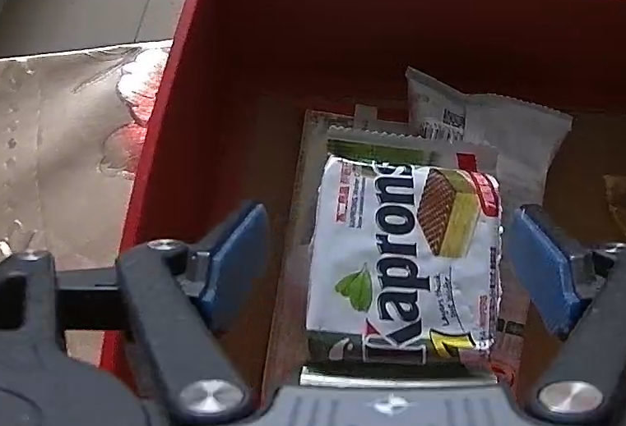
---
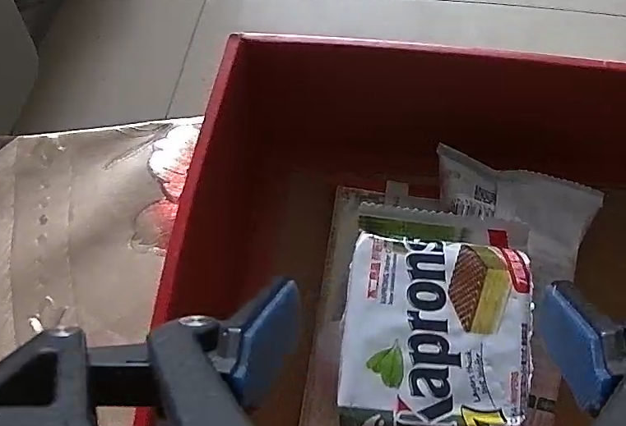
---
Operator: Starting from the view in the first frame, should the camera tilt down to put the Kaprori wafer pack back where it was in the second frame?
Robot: No
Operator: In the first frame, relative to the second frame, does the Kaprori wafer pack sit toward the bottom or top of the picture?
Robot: Top
